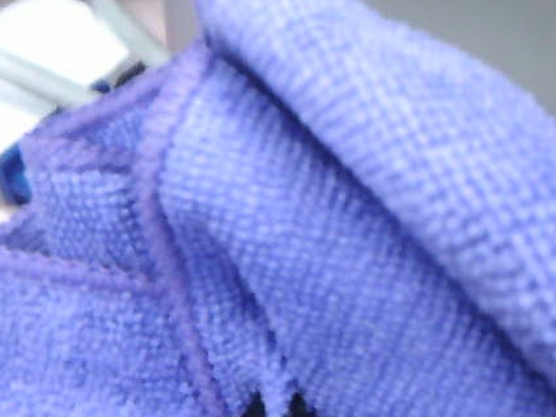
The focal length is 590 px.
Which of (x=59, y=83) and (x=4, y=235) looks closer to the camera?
(x=4, y=235)

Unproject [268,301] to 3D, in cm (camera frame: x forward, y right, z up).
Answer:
(8.7, -0.1, -1.3)

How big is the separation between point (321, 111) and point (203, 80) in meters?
0.019

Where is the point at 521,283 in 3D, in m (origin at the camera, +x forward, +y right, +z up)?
(0.066, 0.028, -0.009)

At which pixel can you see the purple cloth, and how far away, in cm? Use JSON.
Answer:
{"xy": [300, 290], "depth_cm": 8.4}

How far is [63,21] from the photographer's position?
15.8 centimetres

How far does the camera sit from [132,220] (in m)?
0.094

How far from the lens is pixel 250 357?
93 mm

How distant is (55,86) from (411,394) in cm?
10.8

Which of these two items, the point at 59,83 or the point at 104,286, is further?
the point at 59,83

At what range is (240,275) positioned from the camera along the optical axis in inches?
3.53

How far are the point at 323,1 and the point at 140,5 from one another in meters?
0.112

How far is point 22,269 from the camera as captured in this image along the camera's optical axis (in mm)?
104

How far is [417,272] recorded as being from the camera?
0.259ft

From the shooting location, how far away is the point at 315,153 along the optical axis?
81 millimetres

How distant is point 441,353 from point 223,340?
3.3 cm

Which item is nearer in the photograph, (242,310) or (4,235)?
(242,310)

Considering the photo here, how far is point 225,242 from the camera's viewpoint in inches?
3.35
